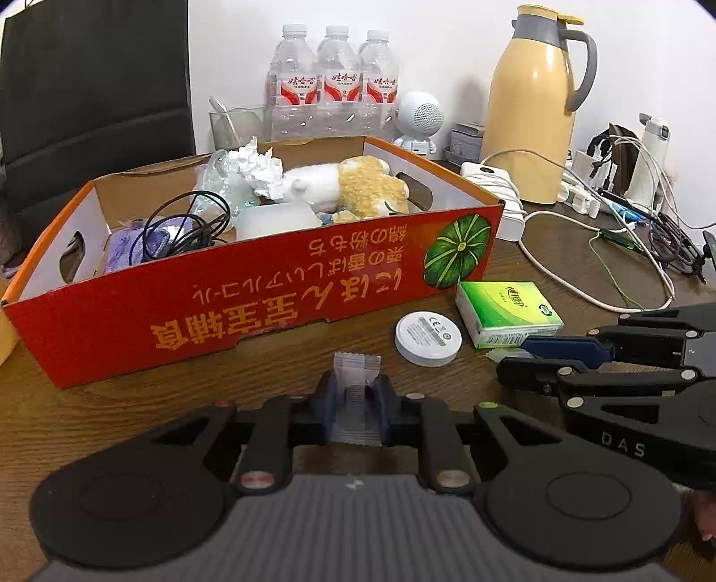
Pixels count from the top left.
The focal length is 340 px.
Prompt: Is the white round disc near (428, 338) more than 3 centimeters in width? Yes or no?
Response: Yes.

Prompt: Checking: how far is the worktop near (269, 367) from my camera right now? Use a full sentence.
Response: The image puts the worktop near (269, 367) at a depth of 18.1 centimeters.

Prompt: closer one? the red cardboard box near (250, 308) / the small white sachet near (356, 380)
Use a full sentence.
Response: Of the red cardboard box near (250, 308) and the small white sachet near (356, 380), the one in front from the camera's view is the small white sachet.

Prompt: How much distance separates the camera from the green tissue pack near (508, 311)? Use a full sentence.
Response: In this image, the depth of the green tissue pack near (508, 311) is roughly 19.7 centimeters.

